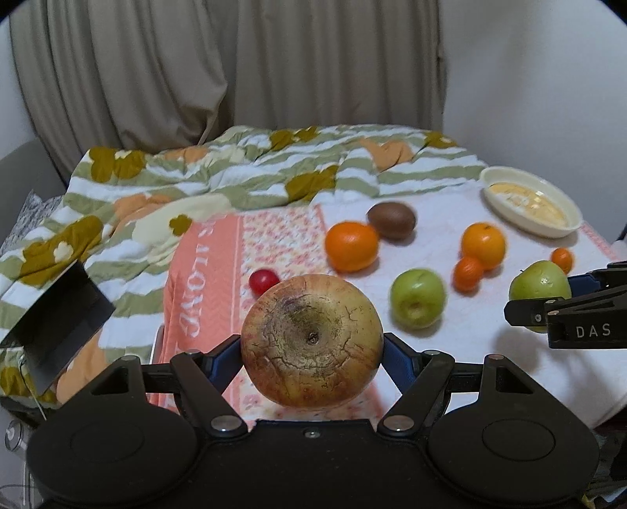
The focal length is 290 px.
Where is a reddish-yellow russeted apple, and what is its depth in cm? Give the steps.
Pixel: (312, 336)
Edge pixels: (241, 341), (383, 341)
Size in pixels = 383 − 241 = 142 px
Real size ≈ 6.5 cm
Distance from the camera = focal length × real size / size in pixels = 290 × 6.5 / 142 = 13.3 cm
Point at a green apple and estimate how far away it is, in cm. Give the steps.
Pixel: (419, 292)
Edge pixels: (418, 268), (418, 328)
Size in pixels = 328 − 268 = 60 px
Real size ≈ 5.2 cm
Distance from the camera = focal length × real size / size in pixels = 290 × 5.2 / 60 = 25.1 cm
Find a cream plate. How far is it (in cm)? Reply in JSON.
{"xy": [528, 200], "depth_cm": 40.6}
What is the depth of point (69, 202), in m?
0.75
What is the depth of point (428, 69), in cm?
115.8
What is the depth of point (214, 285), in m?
0.31
